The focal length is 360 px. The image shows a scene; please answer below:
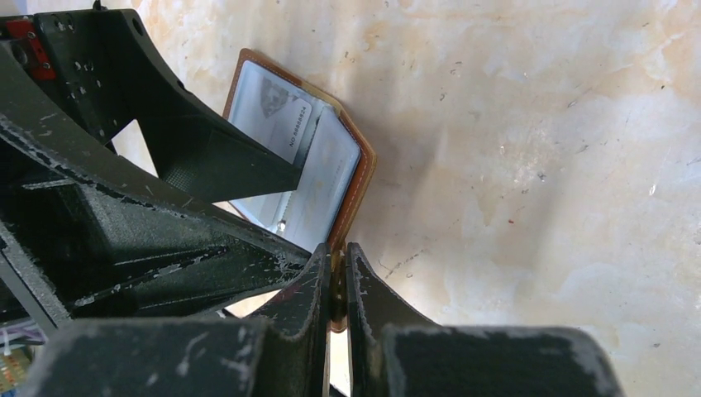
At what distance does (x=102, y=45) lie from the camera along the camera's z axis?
6.30 inches

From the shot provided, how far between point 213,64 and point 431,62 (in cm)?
17.1

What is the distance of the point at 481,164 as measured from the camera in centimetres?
15.6

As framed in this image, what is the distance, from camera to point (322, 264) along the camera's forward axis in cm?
11.6

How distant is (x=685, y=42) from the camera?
4.49 inches

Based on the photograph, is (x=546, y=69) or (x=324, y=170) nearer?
(x=546, y=69)

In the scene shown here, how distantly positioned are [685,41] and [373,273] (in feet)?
0.410

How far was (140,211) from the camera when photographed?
0.112 m

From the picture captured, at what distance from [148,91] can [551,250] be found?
19.6cm

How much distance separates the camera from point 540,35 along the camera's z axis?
0.137 m

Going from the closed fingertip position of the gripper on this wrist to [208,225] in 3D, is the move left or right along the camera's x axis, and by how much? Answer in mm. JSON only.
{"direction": "left", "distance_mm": 43}

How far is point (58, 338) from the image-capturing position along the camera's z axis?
0.108 feet

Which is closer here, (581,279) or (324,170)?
(581,279)

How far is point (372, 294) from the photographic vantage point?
0.090m

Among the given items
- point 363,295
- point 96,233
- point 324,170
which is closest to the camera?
point 363,295

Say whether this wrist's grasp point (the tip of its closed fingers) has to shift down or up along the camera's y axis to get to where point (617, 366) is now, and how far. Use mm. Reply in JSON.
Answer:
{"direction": "down", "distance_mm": 43}

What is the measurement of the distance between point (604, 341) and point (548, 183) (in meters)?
0.065

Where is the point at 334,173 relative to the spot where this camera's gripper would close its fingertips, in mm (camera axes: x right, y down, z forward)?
(-4, -35, 36)

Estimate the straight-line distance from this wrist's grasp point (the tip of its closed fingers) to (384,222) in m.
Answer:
0.047

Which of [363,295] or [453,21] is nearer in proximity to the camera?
[363,295]

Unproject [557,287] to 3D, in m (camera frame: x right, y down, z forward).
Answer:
(0.084, 0.035, 0.144)

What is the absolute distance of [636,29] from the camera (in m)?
0.121

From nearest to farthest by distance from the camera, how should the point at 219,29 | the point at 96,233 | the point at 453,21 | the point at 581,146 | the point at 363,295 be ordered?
the point at 363,295 → the point at 96,233 → the point at 581,146 → the point at 453,21 → the point at 219,29

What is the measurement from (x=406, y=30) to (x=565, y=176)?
0.318 feet

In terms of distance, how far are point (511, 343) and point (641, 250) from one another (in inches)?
5.13

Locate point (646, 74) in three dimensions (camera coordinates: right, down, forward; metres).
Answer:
(0.101, -0.043, 0.120)

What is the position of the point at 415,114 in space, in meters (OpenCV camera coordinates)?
(0.031, -0.041, 0.172)
